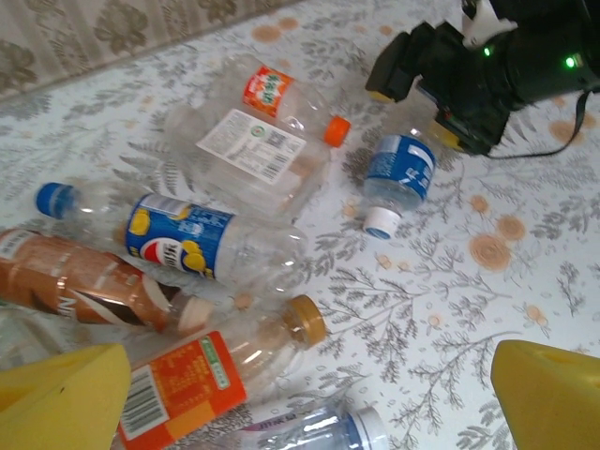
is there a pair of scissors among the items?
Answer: No, there are no scissors in view.
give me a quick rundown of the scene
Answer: Several plastic bottles with different labels and caps are lying on a light surface with a grey plant print. A dark gripper with green lights reaches in at the top right, and yellow fingertips show at the bottom corners. A patterned beige strip runs along the top left.
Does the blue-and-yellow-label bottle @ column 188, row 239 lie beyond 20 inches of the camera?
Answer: Nope.
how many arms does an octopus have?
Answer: Eight arms.
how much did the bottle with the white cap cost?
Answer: Can't tell from the photo.
